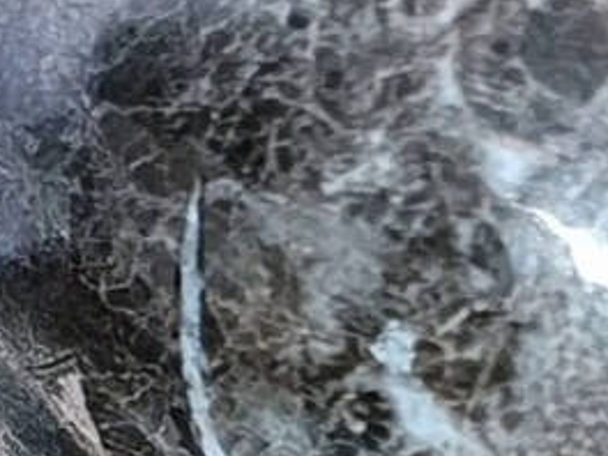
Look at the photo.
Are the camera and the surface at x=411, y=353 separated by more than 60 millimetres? Yes.
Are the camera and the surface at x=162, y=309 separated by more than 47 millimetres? Yes.
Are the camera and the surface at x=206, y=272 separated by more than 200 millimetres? No.
